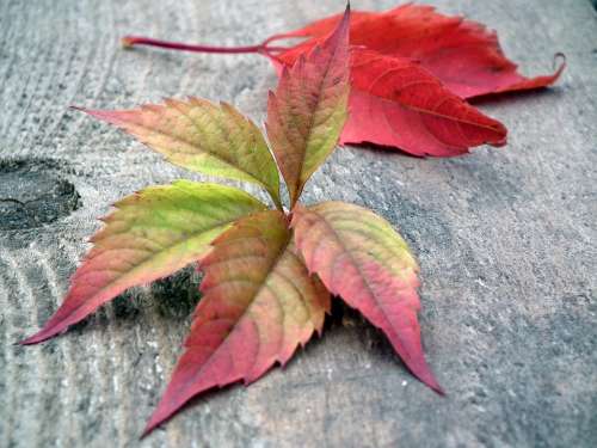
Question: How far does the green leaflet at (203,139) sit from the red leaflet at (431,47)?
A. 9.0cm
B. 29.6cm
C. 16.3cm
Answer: A

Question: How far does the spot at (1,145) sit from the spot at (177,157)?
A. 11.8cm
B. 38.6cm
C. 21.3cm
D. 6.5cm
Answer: D

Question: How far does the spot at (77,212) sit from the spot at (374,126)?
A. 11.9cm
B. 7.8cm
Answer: B

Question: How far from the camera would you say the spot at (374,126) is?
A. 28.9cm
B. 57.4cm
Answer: A

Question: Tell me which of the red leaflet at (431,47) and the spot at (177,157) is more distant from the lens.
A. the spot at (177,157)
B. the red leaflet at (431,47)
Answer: B

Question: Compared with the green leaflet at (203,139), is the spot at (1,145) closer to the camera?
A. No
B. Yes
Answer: A

